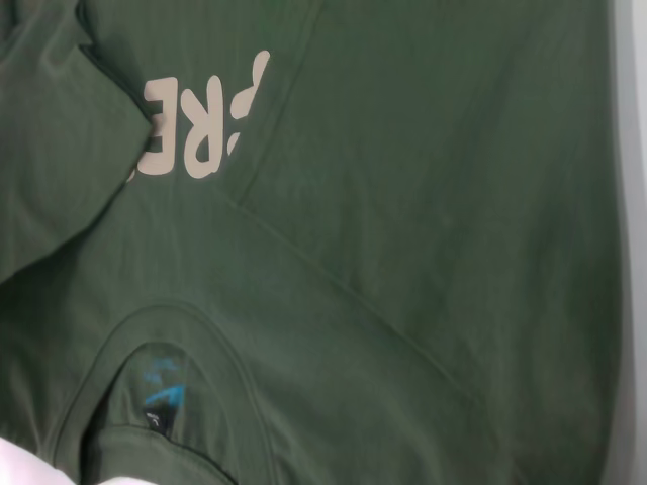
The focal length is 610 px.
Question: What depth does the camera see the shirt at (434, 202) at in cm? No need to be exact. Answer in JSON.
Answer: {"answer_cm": 23}

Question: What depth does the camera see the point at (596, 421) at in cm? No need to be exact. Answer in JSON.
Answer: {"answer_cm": 19}

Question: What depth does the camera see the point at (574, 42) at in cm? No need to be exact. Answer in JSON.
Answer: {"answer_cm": 20}

